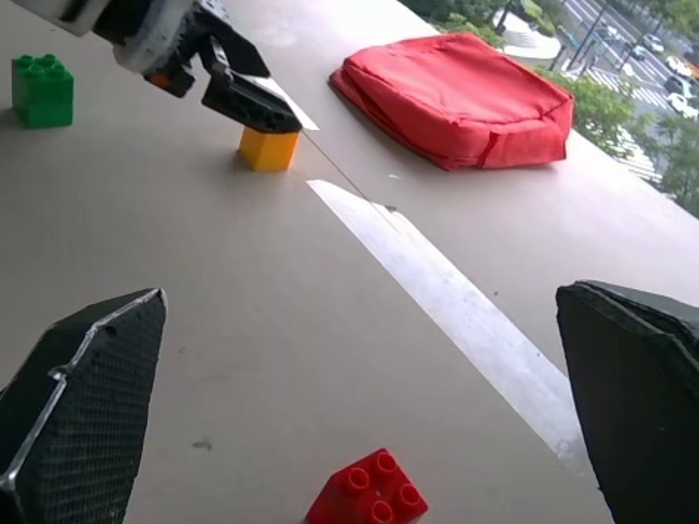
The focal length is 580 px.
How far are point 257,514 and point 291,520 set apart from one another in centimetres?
1.5

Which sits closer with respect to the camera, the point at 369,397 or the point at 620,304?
the point at 620,304

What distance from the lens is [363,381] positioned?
12.48 inches

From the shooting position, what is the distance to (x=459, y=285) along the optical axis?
0.402m

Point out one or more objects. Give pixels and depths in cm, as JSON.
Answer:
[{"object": "red cube", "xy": [366, 511], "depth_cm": 22.9}]

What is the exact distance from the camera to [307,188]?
433 millimetres

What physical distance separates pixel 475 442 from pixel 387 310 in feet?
0.305

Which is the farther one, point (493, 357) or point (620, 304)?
point (493, 357)

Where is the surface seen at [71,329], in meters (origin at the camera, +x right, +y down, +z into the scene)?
(-0.037, 0.009, 0.076)

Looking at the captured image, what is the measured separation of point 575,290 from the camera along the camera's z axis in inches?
3.84

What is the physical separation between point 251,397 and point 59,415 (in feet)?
0.758

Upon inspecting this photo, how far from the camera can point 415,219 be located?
0.445 meters

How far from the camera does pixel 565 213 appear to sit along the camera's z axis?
52.4cm

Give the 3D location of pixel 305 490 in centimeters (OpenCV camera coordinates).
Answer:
(-2.0, 10.2, 26.2)

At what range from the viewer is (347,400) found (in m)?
0.305

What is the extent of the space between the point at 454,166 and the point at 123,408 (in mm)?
468

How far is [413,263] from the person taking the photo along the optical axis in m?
0.404

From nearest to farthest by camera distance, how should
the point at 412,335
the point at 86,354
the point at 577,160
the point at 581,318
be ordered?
the point at 86,354, the point at 581,318, the point at 412,335, the point at 577,160
